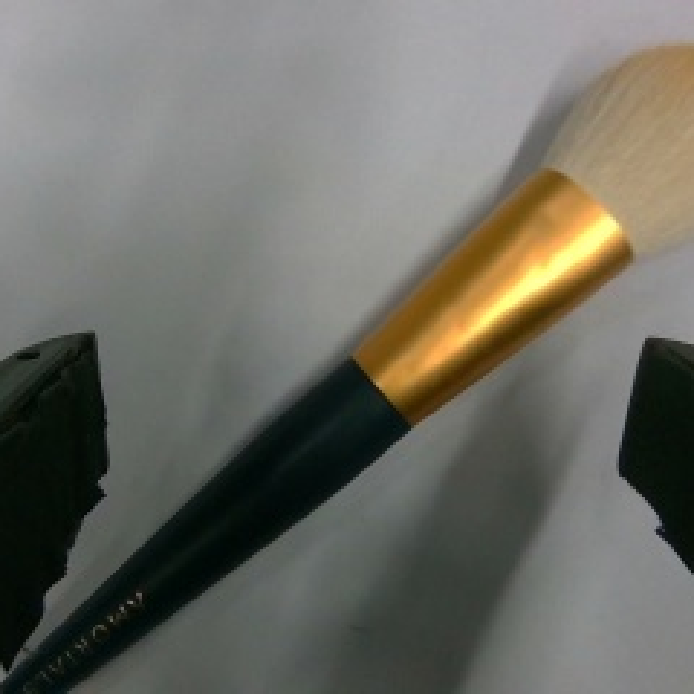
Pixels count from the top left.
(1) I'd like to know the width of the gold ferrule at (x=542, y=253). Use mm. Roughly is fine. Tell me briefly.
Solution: Close to 19 millimeters.
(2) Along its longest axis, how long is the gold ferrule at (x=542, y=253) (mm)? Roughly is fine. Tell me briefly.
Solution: Best guess, 45 millimeters.
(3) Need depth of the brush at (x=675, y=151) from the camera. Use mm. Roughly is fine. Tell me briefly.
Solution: That's 94 millimeters.
